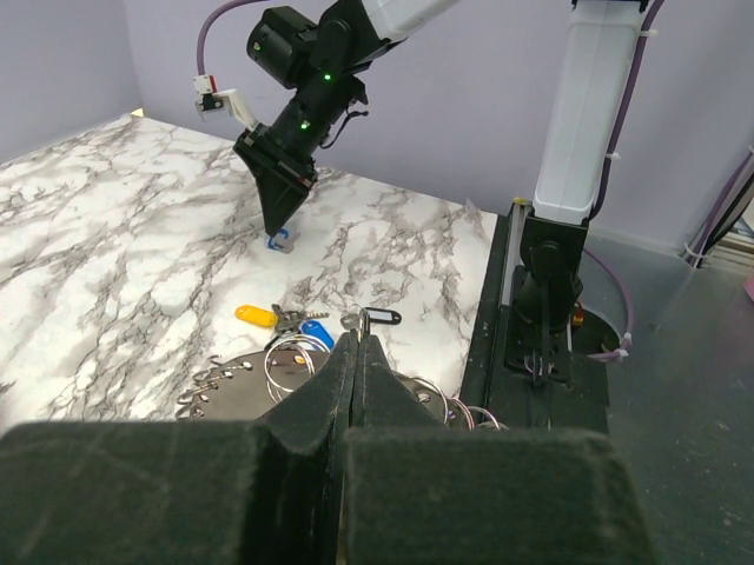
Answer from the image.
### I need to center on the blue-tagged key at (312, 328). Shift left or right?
left

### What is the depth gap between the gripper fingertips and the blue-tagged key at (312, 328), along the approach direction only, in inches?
8

